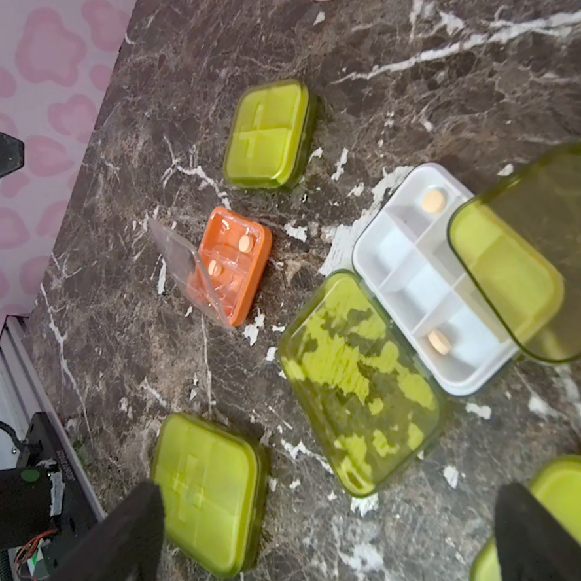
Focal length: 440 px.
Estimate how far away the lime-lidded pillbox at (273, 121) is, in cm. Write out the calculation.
Actual size ≈ 7.1 cm
Opposite edges: (261, 188), (281, 80)
Size in the image = √((281 − 261)² + (188 − 80)²) = 110 px
Distance from the camera = focal length × actual size / size in the image = 440 × 7.1 / 110 = 28.4 cm
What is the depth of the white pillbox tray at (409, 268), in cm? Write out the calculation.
Actual size ≈ 9.1 cm
Opposite edges: (389, 199), (508, 361)
Size in the image = √((508 − 389)² + (361 − 199)²) = 201 px
Distance from the camera = focal length × actual size / size in the image = 440 × 9.1 / 201 = 19.9 cm
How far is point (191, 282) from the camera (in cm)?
32.8
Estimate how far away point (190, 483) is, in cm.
27.7
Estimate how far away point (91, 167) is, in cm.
55.2
